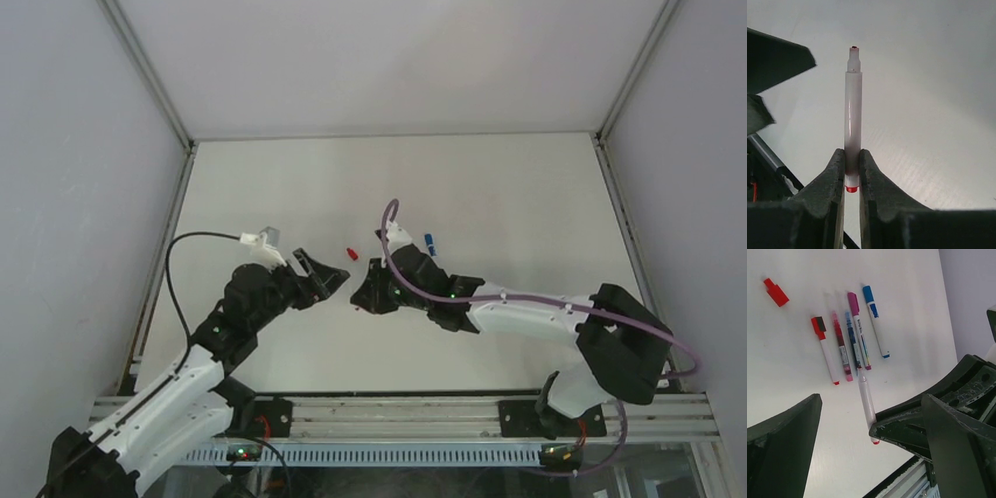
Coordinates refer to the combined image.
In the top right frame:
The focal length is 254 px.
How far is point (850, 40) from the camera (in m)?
0.294
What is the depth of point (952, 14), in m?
0.225
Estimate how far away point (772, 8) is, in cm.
38.6
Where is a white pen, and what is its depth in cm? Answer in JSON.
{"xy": [853, 112], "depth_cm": 13.4}
